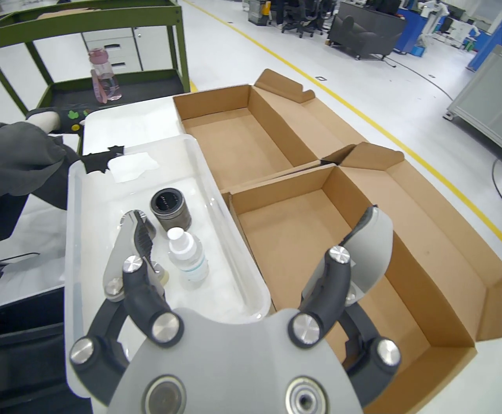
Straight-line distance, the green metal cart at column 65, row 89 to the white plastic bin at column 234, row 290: one hundred twenty-nine centimetres.
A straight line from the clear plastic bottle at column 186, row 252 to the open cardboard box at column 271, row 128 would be thirty-eight centimetres long.
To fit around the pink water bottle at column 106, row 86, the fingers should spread nine centimetres.
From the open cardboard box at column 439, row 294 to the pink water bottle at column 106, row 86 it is one hundred twenty-eight centimetres.
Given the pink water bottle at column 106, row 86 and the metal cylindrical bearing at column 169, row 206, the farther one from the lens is the pink water bottle.
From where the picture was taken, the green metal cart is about eighty-nine centimetres away.
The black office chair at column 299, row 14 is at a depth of three hundred twenty-six centimetres.
